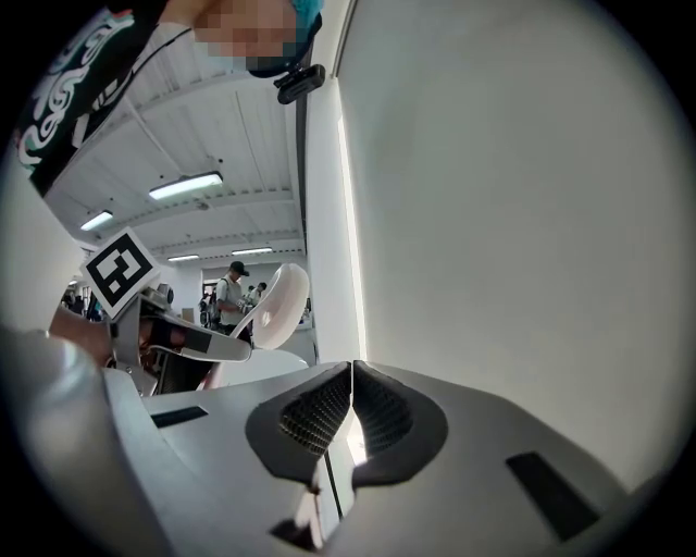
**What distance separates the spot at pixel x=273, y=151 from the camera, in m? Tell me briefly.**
Somewhere near 1.79 meters.

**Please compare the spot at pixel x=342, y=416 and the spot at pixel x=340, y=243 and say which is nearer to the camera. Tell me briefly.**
Going with the spot at pixel x=342, y=416.

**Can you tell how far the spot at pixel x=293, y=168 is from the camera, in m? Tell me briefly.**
Maybe 1.93 meters.

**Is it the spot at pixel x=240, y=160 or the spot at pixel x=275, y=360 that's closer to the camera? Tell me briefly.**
The spot at pixel x=275, y=360, it seems.

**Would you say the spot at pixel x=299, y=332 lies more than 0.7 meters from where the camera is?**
Yes.

